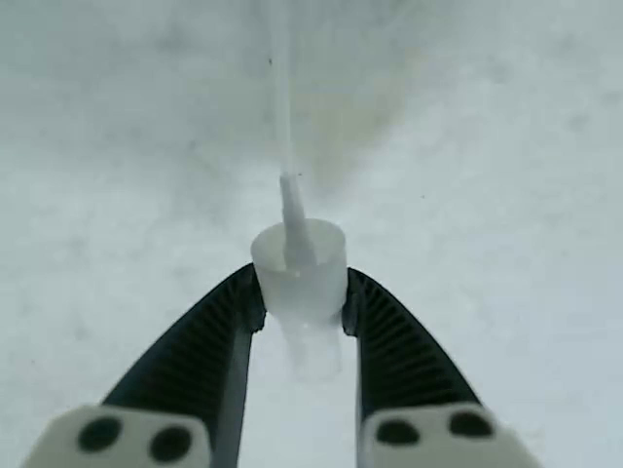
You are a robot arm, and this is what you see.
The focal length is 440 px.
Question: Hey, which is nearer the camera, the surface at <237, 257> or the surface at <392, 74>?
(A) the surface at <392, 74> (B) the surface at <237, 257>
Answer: (A)

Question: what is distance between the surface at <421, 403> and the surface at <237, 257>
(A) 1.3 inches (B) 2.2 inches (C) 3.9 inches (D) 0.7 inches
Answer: (C)

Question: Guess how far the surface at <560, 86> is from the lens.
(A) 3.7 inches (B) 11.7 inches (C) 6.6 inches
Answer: (C)

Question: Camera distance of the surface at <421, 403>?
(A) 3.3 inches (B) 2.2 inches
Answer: (A)

